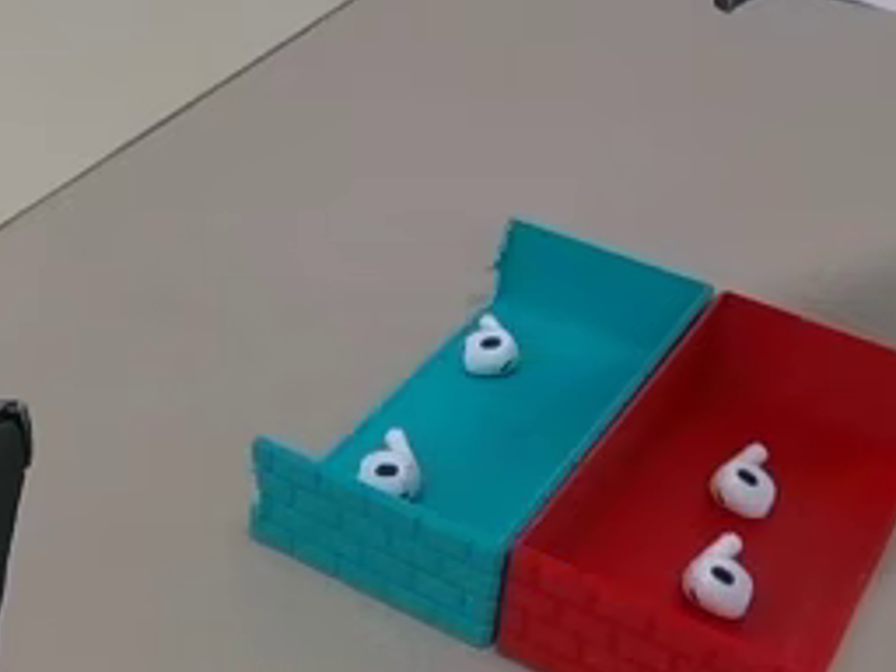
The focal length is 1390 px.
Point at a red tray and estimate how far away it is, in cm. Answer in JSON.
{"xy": [848, 411], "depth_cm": 39.3}
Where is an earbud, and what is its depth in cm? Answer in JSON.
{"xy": [390, 467], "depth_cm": 36.3}
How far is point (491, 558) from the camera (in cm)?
31.7
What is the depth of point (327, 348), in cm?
42.6
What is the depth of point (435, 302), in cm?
45.1
